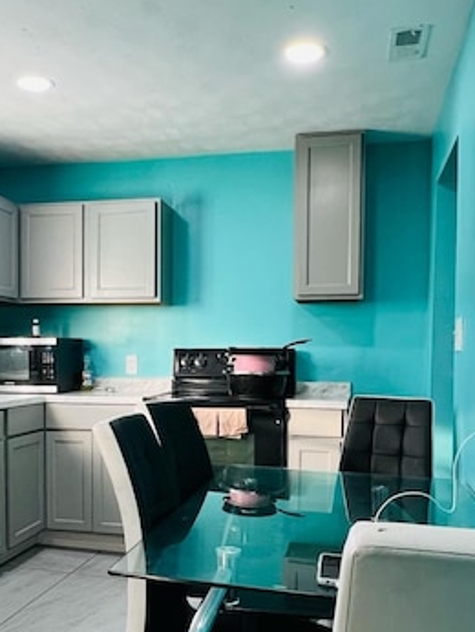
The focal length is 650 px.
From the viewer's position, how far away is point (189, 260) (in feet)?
14.4

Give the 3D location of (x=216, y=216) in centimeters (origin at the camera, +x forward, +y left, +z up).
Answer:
(439, 16, 63)

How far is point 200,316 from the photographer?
171 inches

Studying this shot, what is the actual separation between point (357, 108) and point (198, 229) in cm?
126

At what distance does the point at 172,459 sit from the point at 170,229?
8.62 ft

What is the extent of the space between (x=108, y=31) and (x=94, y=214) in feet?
5.18

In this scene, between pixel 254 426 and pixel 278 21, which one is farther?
pixel 254 426

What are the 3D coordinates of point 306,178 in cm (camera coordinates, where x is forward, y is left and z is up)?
(405, -39, 80)

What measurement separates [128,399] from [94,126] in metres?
1.60

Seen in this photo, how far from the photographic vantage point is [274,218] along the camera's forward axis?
434 centimetres

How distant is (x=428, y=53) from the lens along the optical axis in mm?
3022

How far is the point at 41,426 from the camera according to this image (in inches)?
149

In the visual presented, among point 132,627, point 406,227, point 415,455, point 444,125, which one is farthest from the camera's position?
point 406,227

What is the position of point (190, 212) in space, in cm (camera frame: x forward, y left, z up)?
(442, 33, 66)

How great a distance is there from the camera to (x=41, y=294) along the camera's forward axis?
4.24 meters

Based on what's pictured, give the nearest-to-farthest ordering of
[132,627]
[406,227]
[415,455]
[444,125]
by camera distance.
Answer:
[132,627] < [415,455] < [444,125] < [406,227]

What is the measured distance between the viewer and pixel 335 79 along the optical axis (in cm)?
329

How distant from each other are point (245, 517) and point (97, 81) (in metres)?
2.37

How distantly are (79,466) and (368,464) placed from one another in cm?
187

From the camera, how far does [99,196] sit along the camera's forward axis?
4.52 metres

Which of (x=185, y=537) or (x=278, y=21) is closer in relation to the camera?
(x=185, y=537)

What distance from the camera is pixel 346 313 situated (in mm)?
4237

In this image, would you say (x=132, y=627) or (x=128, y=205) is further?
(x=128, y=205)
